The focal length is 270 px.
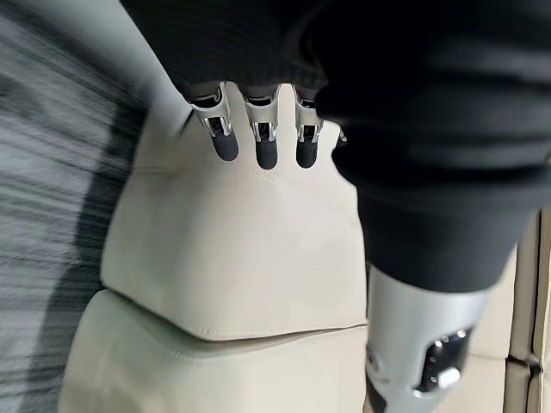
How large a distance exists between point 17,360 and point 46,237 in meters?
0.227

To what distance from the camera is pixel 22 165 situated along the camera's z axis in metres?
0.448

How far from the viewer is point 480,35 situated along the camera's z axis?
43 mm

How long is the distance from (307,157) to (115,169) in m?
0.510

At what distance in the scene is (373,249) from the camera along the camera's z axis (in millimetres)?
74

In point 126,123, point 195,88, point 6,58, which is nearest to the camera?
point 195,88

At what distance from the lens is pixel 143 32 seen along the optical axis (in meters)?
0.076

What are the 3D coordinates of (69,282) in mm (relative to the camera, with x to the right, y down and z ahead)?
(-401, 115, 512)

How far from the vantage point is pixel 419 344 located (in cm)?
7.3

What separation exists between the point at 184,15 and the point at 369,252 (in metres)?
0.077

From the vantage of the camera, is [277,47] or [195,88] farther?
[195,88]

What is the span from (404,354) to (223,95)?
12.9 cm

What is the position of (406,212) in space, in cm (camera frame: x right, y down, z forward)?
(2.9, -0.2, 6.1)

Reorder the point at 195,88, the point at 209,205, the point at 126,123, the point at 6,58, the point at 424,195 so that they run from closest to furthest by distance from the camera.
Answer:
1. the point at 424,195
2. the point at 195,88
3. the point at 209,205
4. the point at 6,58
5. the point at 126,123

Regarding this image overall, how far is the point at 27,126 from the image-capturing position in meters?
0.451

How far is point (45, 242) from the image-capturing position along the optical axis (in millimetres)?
477

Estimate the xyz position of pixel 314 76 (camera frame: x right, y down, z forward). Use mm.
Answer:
(9, -42, 77)

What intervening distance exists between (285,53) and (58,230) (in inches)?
23.04

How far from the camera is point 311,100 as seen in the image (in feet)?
0.442

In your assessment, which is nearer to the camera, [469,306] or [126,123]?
[469,306]

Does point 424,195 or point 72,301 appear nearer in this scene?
point 424,195

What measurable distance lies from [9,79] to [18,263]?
30.3 cm

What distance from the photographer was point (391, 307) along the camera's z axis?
0.244ft
